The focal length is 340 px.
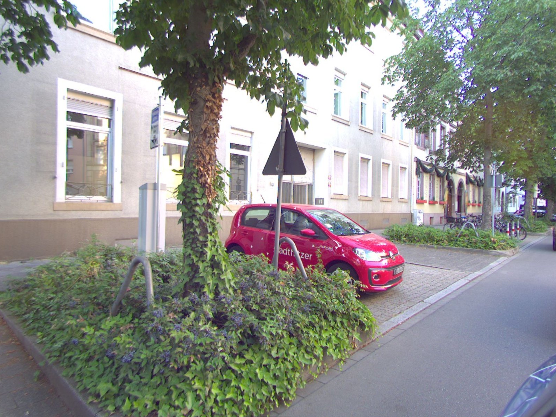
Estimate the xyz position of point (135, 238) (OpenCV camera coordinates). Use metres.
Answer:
(-2.42, 0.49, 5.74)

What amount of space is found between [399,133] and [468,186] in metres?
16.3

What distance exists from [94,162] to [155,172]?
27.7 metres

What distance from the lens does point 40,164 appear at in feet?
23.4

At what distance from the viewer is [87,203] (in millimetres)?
7859

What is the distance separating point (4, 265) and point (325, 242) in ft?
19.8

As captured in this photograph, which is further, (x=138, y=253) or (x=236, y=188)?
(x=236, y=188)

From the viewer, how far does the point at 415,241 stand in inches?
527

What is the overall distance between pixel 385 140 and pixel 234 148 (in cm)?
981

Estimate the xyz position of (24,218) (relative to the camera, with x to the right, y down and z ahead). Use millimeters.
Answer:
(-5248, 202, 6932)

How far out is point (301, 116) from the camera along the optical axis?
3.24 metres

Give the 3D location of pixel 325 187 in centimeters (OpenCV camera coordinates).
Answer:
(210, -92, 1531)

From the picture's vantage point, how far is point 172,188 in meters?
9.93

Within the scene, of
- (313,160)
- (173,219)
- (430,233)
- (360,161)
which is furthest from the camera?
(360,161)

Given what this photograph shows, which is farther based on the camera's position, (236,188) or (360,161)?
(360,161)

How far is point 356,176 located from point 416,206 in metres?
8.19

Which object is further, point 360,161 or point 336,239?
point 360,161

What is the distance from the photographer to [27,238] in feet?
22.8

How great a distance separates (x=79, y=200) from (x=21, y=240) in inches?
55.1

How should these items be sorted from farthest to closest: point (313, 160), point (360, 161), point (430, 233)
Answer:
point (360, 161) > point (313, 160) > point (430, 233)

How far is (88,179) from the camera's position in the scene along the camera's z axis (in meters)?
8.12

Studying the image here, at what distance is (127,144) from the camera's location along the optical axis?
851 centimetres

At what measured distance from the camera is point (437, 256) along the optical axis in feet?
33.6
